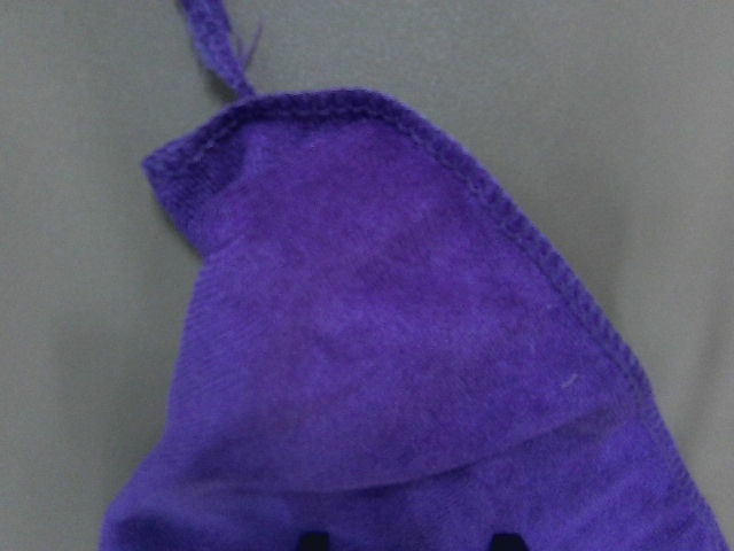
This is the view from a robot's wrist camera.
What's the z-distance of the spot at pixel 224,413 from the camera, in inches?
roughly 4.4 in

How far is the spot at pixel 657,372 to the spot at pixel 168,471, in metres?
roughly 0.130 m

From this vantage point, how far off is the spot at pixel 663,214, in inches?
roughly 5.4 in

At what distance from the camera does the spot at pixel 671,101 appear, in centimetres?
roughly 13.1 cm

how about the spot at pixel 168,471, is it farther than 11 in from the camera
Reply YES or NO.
NO

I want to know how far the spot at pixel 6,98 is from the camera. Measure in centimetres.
roughly 11.7 cm

